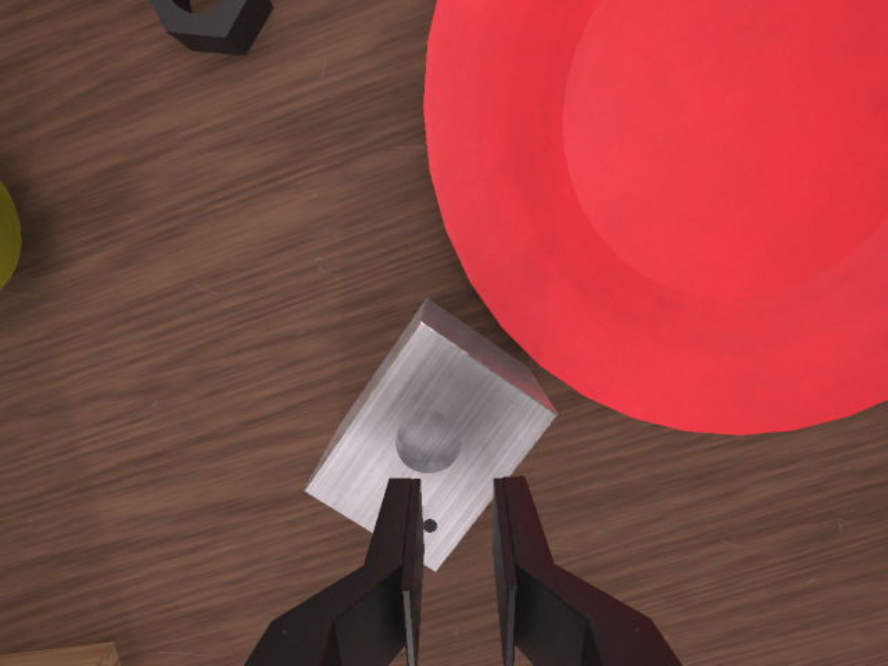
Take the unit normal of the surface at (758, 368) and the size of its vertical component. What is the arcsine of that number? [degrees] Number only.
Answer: 73
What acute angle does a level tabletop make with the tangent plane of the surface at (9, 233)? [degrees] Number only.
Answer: 73
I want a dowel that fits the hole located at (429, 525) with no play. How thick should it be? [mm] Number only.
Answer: 4
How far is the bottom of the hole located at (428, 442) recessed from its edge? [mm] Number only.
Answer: 7
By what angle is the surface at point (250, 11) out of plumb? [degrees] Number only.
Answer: 0
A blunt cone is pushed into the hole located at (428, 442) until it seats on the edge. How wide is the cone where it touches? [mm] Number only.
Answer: 19
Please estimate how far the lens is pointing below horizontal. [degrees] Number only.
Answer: 79
